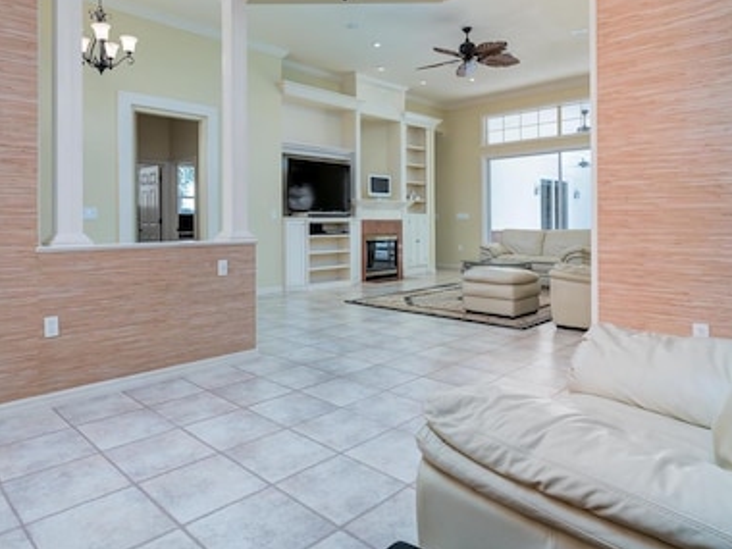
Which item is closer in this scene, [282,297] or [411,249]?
[282,297]

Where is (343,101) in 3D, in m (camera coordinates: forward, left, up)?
(7.56, 0.36, 2.74)

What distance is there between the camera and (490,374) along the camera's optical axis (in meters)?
3.53

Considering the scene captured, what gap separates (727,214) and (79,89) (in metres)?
3.81

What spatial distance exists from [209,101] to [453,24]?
3038 mm

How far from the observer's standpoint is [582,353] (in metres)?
1.97

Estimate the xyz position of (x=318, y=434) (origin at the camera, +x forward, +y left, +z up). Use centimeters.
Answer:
(254, 24, -77)

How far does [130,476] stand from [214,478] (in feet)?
1.16

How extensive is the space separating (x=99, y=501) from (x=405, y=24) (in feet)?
18.0

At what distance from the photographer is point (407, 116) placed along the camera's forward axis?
885 cm

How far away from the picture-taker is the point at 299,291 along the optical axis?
721cm

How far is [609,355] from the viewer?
1.89 m

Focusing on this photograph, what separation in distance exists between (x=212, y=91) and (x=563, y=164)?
6369 mm

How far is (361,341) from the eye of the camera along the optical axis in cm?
437

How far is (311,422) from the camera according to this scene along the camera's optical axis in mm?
2680

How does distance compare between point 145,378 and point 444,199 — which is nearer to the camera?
point 145,378

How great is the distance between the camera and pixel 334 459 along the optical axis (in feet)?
7.52

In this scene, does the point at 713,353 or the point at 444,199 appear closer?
the point at 713,353

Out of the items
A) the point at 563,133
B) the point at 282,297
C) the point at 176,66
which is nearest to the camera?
the point at 176,66

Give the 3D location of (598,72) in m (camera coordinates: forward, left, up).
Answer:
(3.17, -1.47, 1.31)

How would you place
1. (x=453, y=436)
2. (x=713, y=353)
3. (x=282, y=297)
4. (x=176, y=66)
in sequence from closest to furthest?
(x=453, y=436)
(x=713, y=353)
(x=176, y=66)
(x=282, y=297)

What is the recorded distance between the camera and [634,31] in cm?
300

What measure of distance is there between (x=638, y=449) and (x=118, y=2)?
18.9 ft
